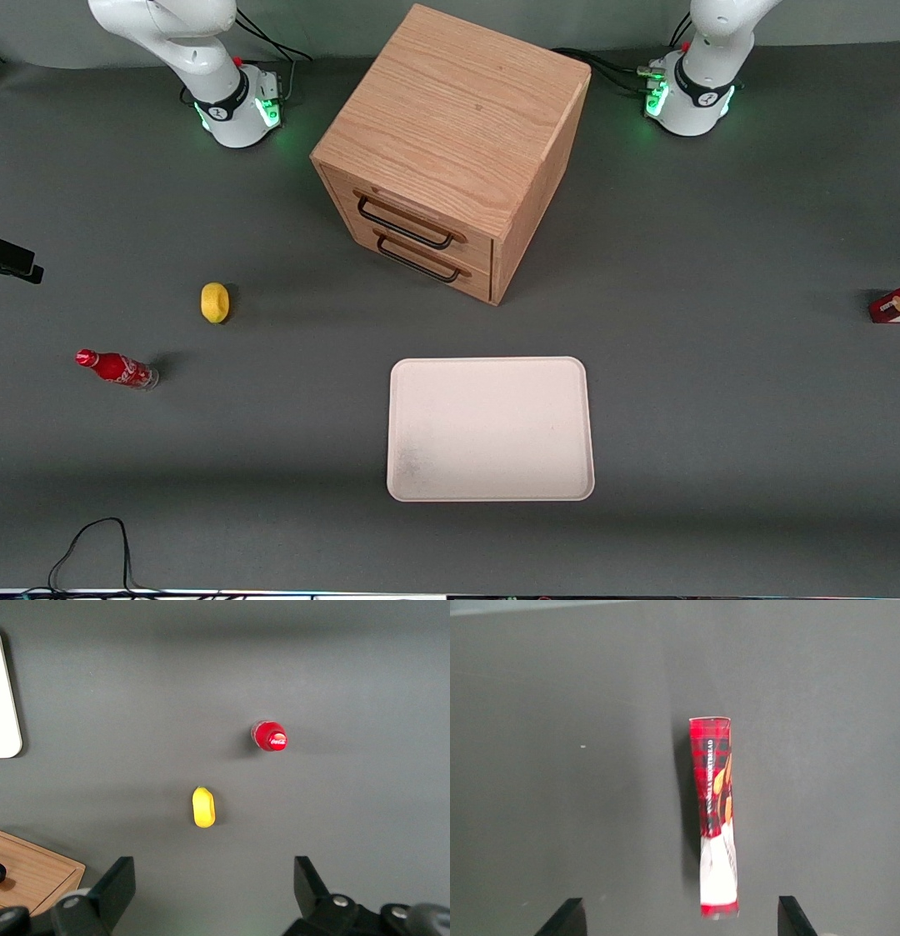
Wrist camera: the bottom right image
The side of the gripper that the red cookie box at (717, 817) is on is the right.
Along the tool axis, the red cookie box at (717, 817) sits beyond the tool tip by 17.8 centimetres.
